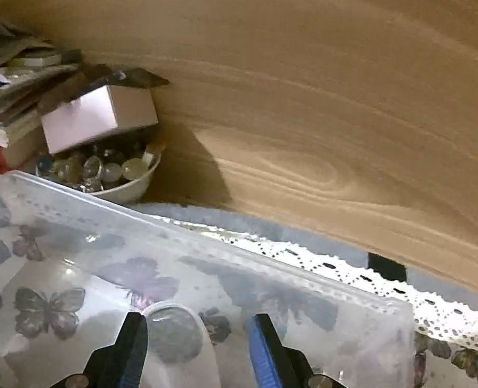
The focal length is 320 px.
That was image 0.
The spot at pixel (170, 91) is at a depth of 26.2 cm.
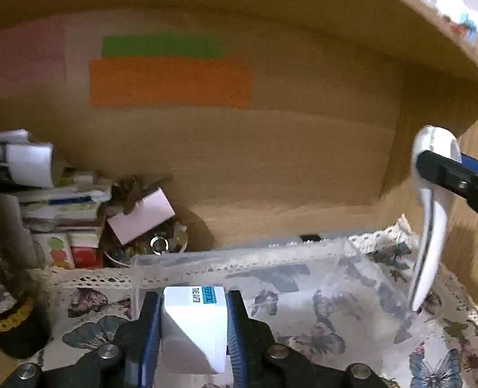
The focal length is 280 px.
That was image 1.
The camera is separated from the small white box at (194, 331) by 10.1 cm.
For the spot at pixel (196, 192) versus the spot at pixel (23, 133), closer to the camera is the spot at pixel (23, 133).
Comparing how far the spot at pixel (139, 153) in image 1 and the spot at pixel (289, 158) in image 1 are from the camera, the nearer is the spot at pixel (139, 153) in image 1.
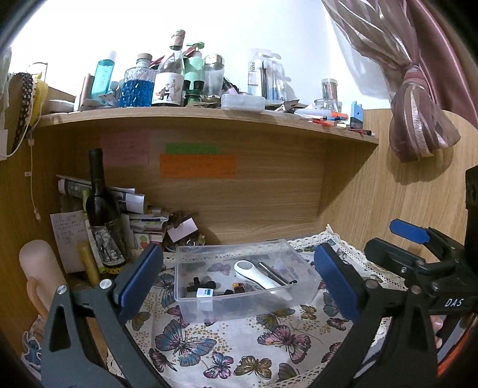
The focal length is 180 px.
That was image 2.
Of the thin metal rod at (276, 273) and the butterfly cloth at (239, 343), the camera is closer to the butterfly cloth.
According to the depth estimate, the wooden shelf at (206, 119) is 26.5 cm from the camera.
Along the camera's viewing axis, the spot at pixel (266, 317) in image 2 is 27.0 cm out.
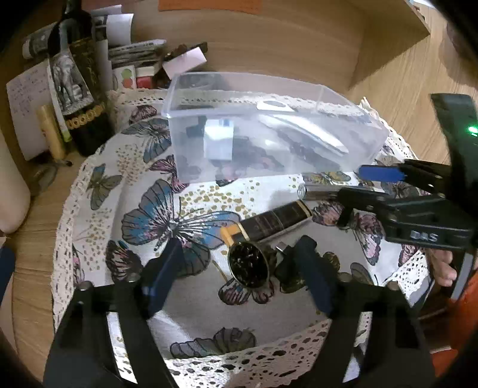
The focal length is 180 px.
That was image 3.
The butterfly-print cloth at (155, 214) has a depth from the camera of 13.9 cm.
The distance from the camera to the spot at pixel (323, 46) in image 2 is 47.7 cm.
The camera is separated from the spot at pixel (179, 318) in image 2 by 25.3 cm.
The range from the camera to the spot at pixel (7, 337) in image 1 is 15.4 cm.
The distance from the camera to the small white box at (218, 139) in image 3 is 13.7 cm.
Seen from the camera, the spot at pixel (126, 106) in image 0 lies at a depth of 22.1 cm.
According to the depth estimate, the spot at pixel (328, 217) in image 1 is 49.4 cm from the camera.
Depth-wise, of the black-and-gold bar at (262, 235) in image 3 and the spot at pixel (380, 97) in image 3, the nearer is the black-and-gold bar at (262, 235) in image 3.
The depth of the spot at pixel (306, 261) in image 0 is 23.0 cm.
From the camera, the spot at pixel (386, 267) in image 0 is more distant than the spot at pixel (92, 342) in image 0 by 8.4 cm.
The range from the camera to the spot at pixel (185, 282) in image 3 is 10.8 cm.
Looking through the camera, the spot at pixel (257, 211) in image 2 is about 54.9 cm away.
